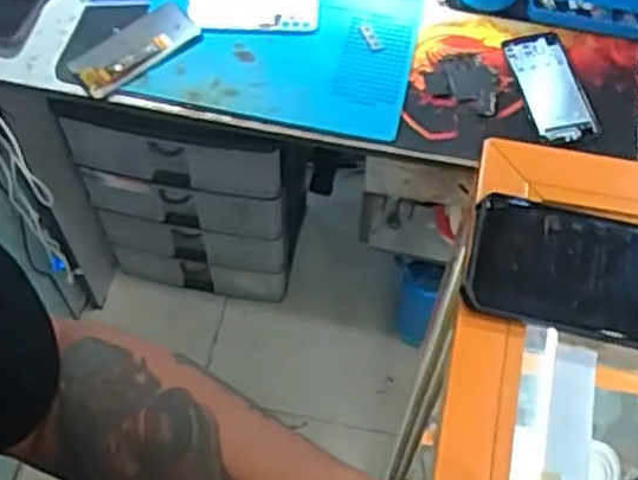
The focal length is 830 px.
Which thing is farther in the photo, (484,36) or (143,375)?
(484,36)

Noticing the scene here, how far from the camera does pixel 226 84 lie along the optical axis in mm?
1006

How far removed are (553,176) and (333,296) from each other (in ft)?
3.844

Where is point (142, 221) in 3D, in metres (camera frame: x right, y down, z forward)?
(-0.305, -0.032, 1.434)

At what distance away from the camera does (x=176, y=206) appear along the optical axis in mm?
1365

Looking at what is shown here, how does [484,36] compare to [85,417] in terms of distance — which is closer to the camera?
[85,417]

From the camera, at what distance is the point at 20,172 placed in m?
1.124

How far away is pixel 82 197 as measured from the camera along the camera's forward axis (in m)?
1.401

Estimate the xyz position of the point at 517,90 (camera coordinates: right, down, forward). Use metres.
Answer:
(0.233, -0.175, 0.986)

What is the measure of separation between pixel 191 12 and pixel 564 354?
756 mm

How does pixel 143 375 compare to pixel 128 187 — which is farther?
pixel 128 187

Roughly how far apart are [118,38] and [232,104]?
16.7 centimetres

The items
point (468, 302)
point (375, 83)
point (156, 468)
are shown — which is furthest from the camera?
point (375, 83)

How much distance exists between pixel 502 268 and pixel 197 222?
3.346 feet

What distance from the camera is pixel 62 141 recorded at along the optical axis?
1260 mm

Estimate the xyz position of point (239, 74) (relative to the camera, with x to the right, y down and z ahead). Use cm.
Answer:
(-9.6, -20.0, 100.9)

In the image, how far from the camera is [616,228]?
1.474 feet

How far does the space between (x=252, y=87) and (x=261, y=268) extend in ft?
1.832

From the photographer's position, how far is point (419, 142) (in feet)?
3.154

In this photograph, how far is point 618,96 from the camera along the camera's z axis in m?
0.999

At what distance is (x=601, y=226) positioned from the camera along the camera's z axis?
1.470 feet

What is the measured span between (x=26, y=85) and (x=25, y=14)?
5.27 inches

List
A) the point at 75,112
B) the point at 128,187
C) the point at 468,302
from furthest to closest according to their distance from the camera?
1. the point at 128,187
2. the point at 75,112
3. the point at 468,302
